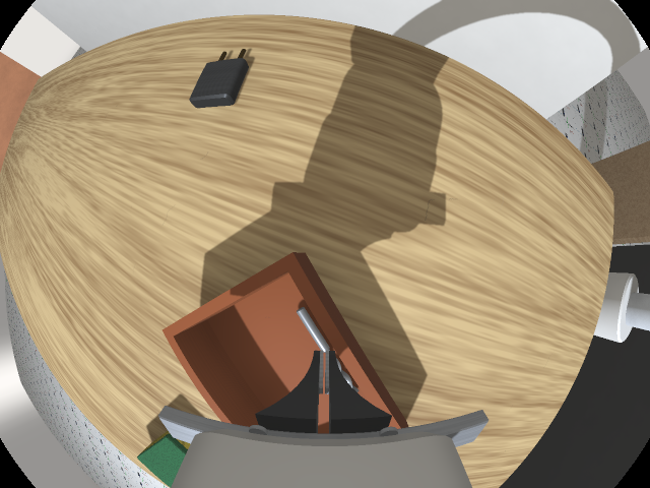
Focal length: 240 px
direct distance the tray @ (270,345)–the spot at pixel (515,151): 23.5 cm
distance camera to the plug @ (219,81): 13.5 cm
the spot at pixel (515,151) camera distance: 13.7 cm
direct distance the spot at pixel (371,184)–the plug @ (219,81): 13.7 cm
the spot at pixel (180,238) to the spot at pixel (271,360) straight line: 10.5 cm
